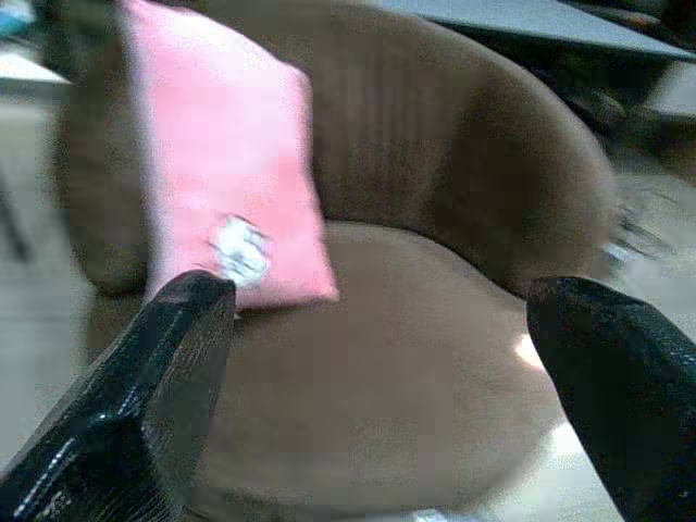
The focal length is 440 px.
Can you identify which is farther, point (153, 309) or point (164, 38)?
point (164, 38)

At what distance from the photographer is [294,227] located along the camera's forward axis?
1.987ft

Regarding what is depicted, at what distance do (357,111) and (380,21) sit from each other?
171 mm

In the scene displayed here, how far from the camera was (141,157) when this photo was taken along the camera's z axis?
55.0cm

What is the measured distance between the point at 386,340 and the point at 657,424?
58.2 cm

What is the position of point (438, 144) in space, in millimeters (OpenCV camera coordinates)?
(165, -209, 813)

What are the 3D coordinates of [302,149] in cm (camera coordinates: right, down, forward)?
(-6.8, -15.6, 64.0)

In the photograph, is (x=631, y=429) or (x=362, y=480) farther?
(x=362, y=480)

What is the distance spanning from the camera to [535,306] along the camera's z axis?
0.10m

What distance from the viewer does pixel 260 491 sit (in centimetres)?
49.8

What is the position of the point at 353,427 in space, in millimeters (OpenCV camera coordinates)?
(6, 211, 542)

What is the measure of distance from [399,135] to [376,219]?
0.17 meters

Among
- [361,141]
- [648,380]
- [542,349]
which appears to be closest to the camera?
[648,380]

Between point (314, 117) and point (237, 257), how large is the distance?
35.2 cm

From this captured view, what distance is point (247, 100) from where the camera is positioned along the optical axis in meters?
0.56

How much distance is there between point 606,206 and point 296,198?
0.49 meters

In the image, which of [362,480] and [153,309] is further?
[362,480]

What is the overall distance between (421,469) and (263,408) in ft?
0.68

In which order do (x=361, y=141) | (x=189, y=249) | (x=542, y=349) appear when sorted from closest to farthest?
(x=542, y=349)
(x=189, y=249)
(x=361, y=141)

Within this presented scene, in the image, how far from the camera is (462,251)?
34.18 inches

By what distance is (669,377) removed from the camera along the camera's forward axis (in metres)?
0.06

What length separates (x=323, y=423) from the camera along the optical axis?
53.8 cm

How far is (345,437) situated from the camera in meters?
0.53
